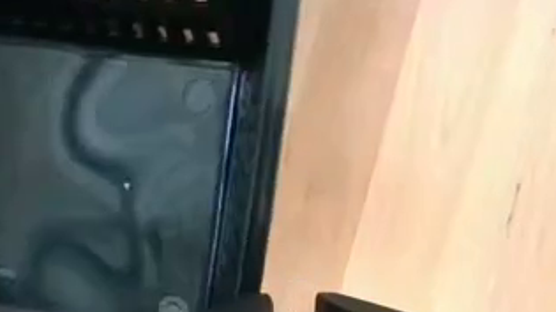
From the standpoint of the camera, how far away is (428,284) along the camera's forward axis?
280mm

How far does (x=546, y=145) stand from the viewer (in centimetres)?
27.8

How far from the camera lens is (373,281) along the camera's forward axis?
283 mm

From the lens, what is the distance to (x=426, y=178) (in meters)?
0.284

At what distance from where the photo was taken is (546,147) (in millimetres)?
278

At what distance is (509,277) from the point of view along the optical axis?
27.7 centimetres

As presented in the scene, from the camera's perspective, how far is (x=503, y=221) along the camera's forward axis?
0.279m
